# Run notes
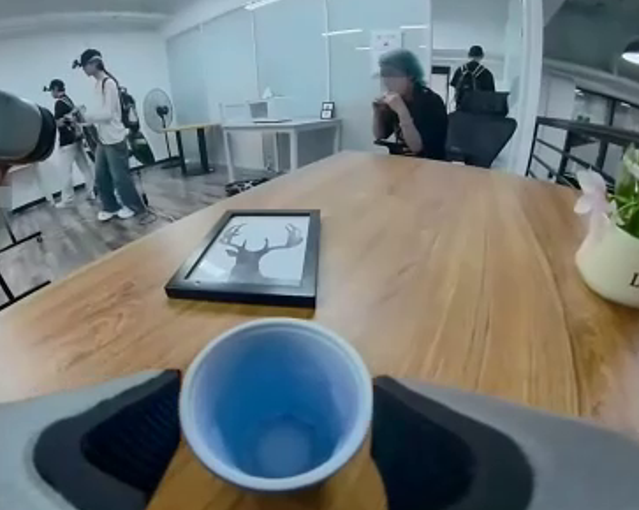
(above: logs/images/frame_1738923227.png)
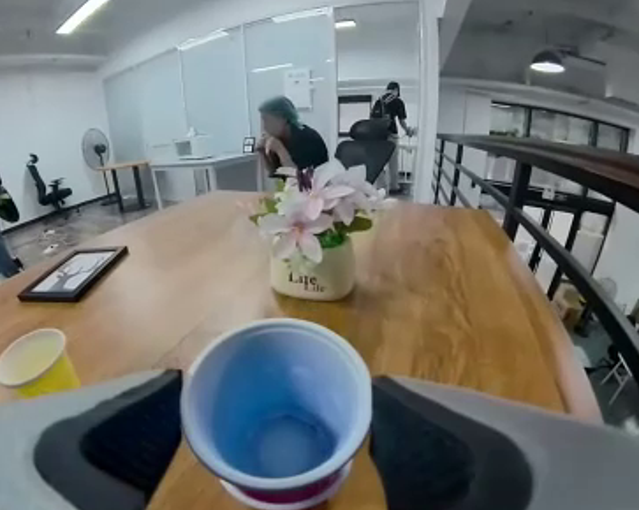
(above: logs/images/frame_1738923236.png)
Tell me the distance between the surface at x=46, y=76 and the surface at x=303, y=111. Approximately 14.9 feet.
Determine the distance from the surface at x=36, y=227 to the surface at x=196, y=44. Roughly 12.7 feet.
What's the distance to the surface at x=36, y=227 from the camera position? 9.2 feet.
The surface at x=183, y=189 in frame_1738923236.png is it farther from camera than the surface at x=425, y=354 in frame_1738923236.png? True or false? True
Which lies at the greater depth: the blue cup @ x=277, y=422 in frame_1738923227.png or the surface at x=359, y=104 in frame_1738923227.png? The surface at x=359, y=104 in frame_1738923227.png, by depth.
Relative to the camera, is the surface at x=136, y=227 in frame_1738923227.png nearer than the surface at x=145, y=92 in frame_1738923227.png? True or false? True
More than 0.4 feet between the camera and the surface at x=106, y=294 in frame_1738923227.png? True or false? True
